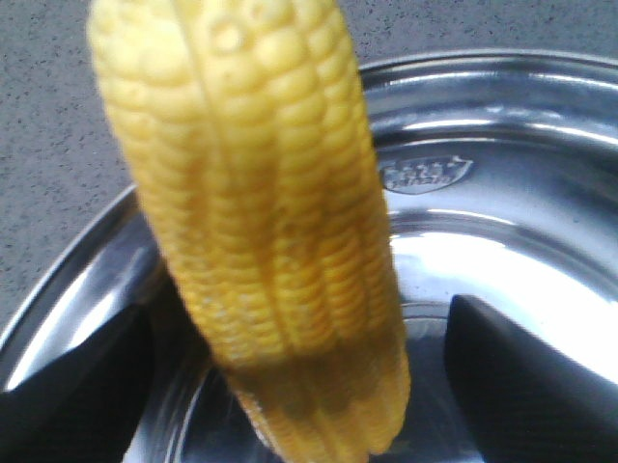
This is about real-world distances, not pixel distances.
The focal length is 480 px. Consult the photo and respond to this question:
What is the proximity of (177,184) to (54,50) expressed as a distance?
28.9 cm

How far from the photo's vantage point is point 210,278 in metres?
0.089

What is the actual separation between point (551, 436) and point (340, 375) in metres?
0.041

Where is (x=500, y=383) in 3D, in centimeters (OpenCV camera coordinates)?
(3.9, 3.3, 9.2)

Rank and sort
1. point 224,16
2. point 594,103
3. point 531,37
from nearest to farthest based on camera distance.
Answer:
point 224,16
point 594,103
point 531,37

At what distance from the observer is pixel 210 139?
7.3 cm

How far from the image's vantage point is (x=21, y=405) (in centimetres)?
7.3

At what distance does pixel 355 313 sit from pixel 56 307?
8.2 centimetres

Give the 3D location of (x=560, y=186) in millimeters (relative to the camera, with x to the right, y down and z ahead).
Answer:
(86, -8, 155)

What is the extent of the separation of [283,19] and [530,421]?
0.078 m

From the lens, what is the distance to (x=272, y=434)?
0.381ft

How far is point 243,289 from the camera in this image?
88mm

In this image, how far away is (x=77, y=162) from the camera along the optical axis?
0.274m

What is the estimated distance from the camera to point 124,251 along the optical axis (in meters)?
0.131

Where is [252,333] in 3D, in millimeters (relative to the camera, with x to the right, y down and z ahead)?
(-9, 24, 94)

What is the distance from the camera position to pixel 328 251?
8.6 cm

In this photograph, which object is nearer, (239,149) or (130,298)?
(239,149)

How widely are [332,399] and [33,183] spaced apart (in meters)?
0.239

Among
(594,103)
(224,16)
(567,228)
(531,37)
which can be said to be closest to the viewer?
(224,16)

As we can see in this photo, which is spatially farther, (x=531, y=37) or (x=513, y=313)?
(x=531, y=37)

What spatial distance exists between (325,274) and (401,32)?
22.9 cm

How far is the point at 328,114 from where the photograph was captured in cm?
7.6

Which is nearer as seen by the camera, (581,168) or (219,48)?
(219,48)
